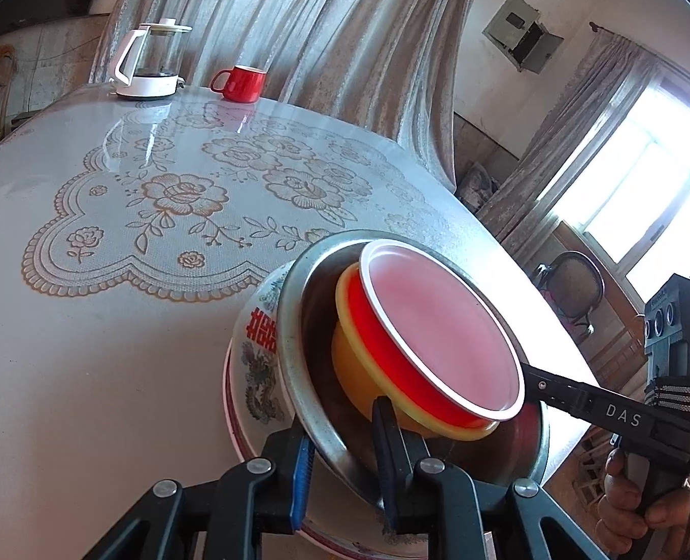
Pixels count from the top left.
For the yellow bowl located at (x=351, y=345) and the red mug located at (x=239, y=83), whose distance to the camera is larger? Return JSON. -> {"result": "red mug"}
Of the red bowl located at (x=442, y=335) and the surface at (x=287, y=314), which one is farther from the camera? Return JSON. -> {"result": "red bowl located at (x=442, y=335)"}
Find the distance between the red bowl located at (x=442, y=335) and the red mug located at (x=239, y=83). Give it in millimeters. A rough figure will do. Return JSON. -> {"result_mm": 702}
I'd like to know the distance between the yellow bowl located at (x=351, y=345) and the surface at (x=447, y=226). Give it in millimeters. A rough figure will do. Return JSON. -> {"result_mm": 481}
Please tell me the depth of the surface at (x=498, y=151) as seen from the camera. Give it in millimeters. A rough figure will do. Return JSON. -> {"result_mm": 2566}
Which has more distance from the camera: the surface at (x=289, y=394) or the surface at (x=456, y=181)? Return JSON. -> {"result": "surface at (x=456, y=181)"}
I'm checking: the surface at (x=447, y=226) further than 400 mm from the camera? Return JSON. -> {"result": true}
